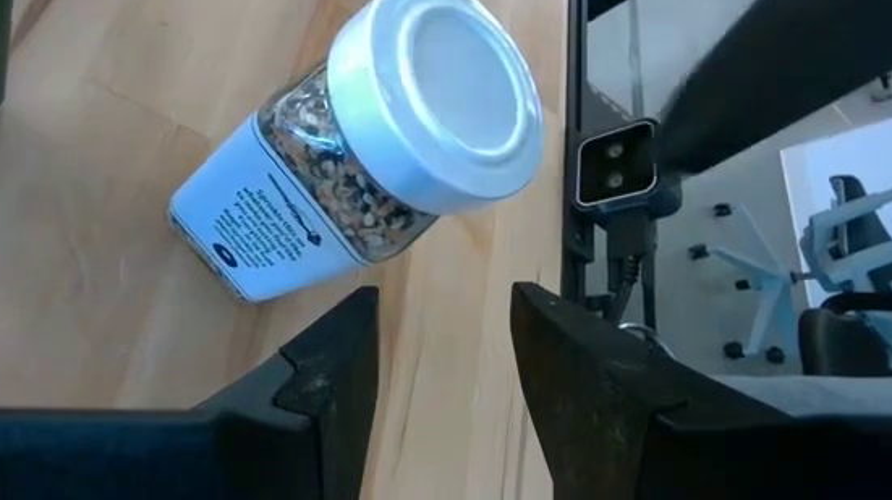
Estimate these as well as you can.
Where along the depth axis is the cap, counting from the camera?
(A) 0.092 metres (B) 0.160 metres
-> A
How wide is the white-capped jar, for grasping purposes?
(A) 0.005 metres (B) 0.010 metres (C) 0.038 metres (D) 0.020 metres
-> C
